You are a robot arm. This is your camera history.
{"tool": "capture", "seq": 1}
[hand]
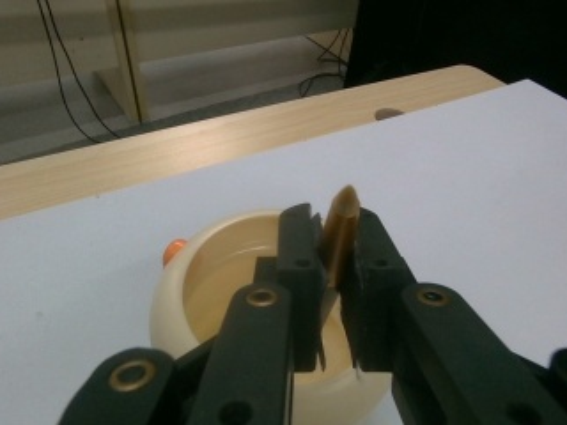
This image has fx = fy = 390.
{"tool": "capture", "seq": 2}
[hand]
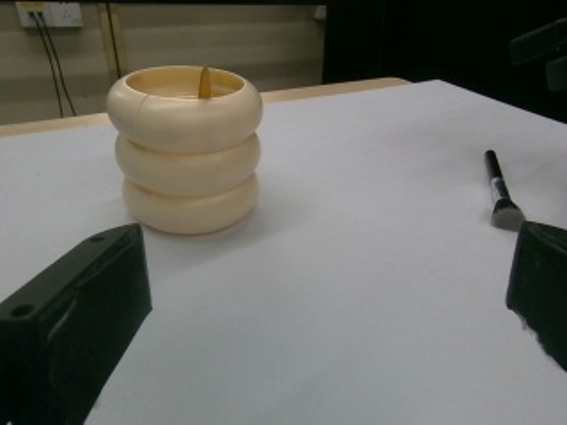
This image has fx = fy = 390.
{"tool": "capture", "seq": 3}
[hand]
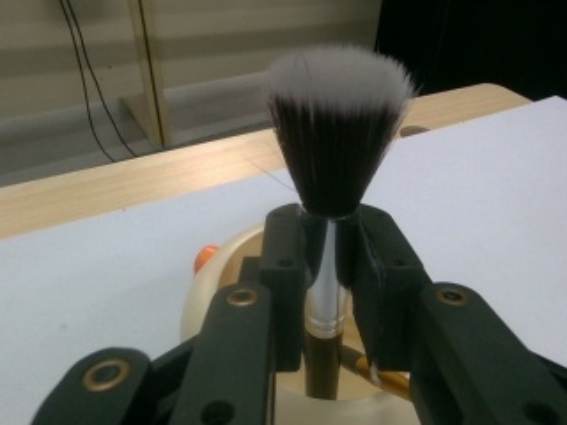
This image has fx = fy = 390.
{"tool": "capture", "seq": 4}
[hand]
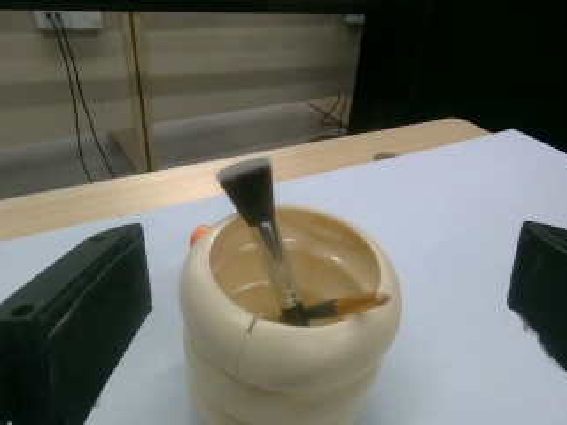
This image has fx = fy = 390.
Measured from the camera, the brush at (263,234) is 18.7 centimetres away.
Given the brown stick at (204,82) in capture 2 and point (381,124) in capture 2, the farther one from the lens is point (381,124) in capture 2.
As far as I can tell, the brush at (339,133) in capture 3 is 7.4 centimetres from the camera.
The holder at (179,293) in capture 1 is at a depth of 14.4 centimetres.
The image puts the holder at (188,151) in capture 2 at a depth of 23.9 centimetres.
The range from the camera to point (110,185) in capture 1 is 34.8 centimetres.
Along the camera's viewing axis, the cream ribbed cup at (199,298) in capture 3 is 13.8 centimetres out.
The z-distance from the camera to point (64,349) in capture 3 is 21.8 centimetres.
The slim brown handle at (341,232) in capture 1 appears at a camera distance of 8.7 centimetres.
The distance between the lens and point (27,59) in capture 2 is 122.4 centimetres.
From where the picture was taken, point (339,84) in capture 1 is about 194.6 centimetres away.
